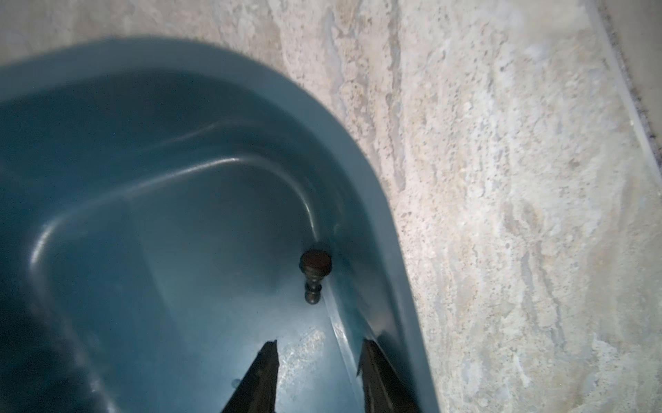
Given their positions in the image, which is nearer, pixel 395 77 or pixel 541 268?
pixel 395 77

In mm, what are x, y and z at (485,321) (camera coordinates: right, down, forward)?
(99, 55, 138)

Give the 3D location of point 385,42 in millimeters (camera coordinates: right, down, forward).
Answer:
(31, -78, 106)

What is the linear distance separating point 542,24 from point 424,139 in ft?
0.239

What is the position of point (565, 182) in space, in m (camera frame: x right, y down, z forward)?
(0.134, -0.021, 0.126)

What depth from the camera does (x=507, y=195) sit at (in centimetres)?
12.4

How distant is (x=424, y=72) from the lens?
0.361ft

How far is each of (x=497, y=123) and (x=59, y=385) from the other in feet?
0.810

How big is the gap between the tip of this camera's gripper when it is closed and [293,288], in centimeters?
3.5

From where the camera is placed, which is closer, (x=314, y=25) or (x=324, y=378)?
(x=314, y=25)

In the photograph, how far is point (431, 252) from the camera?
12.7 cm

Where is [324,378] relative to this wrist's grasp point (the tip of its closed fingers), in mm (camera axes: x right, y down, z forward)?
(4, 33, 38)

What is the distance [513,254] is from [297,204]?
0.410ft

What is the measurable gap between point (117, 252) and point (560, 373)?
0.880 ft

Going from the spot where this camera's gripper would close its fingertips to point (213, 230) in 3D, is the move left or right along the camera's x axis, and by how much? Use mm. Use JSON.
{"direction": "left", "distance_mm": 51}

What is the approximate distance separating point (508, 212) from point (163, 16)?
0.188 m

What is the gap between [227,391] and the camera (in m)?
0.130

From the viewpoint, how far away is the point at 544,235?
130 millimetres

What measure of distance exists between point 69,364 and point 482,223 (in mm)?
225

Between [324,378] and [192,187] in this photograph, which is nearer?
[192,187]

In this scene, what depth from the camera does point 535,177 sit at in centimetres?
12.4

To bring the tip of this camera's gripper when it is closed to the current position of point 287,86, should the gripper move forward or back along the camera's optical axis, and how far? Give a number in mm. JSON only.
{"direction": "back", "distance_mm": 47}

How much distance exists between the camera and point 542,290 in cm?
13.7

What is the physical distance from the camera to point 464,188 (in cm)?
12.2

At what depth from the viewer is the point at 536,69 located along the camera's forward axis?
114mm
